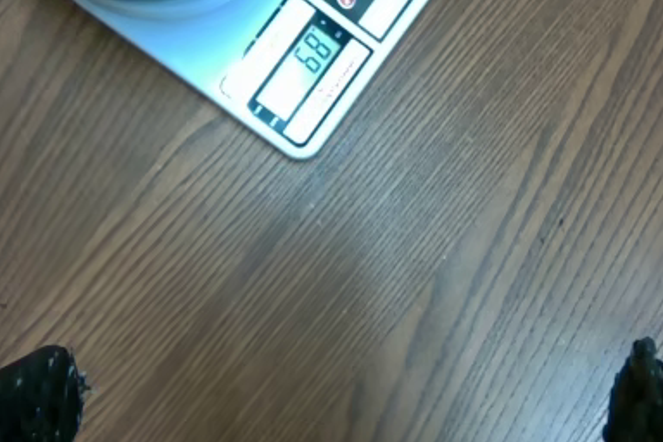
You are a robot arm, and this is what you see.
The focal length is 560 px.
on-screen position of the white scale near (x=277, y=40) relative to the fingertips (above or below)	above
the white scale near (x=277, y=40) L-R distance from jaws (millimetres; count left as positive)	41
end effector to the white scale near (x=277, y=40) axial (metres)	0.231
